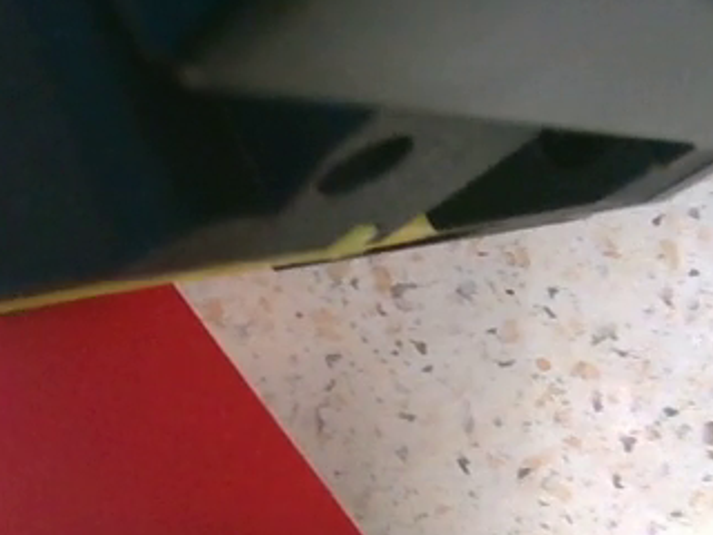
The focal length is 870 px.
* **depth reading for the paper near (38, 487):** 12 cm
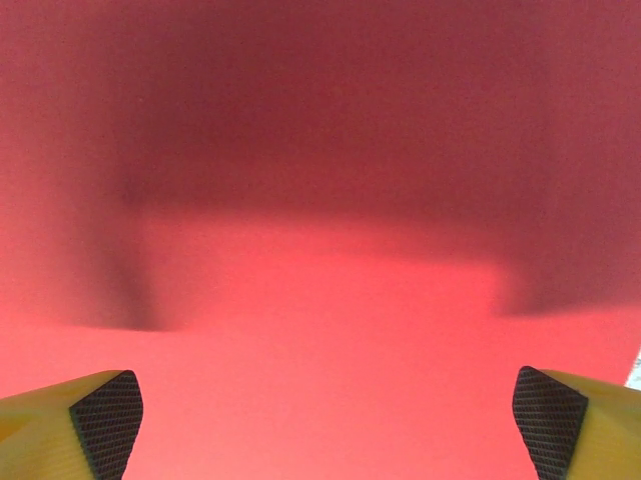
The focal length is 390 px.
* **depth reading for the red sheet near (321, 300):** 11 cm
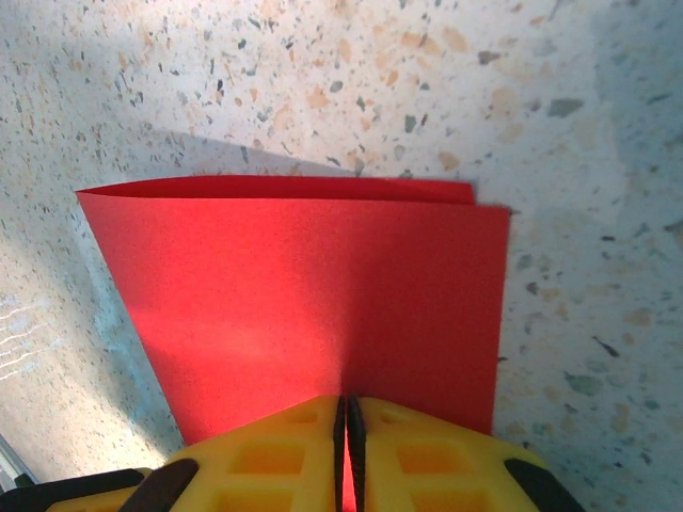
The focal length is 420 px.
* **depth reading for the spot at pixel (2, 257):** 23 cm
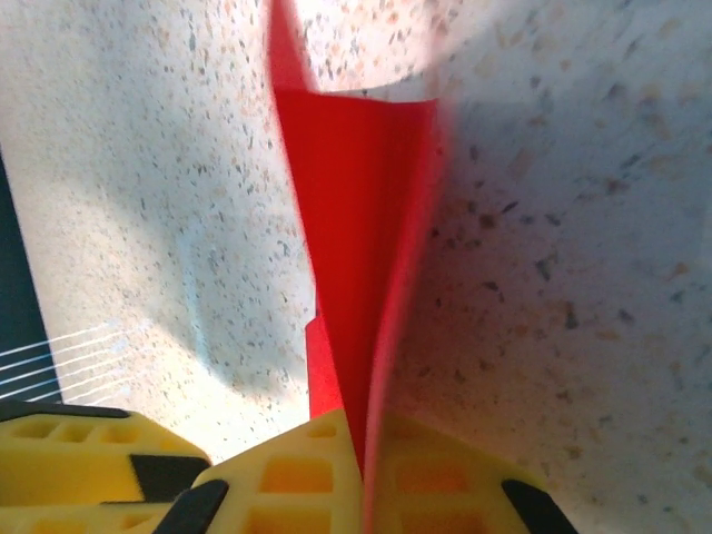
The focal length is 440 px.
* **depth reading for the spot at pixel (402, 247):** 9 cm
